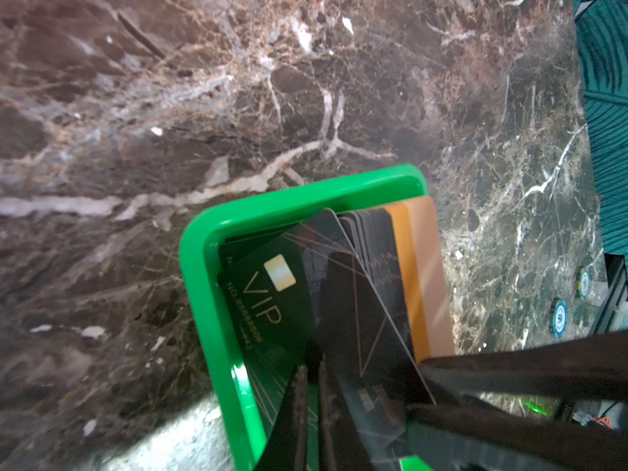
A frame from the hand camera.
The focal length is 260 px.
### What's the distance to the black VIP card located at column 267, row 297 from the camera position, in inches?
3.8

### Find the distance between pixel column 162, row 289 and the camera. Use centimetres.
9.7

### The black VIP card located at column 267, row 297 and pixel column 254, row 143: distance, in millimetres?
61

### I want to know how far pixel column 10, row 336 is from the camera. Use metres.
0.077

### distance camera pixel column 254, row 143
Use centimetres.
11.3

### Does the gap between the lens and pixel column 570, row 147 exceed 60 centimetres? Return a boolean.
False

